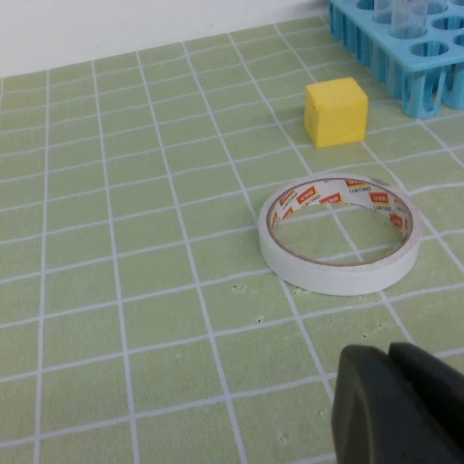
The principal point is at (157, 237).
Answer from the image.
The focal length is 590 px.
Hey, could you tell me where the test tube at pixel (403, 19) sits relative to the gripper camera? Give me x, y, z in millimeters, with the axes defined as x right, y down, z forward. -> [200, -179, 483]
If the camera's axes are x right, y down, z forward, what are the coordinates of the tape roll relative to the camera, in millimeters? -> [119, 21, 330]
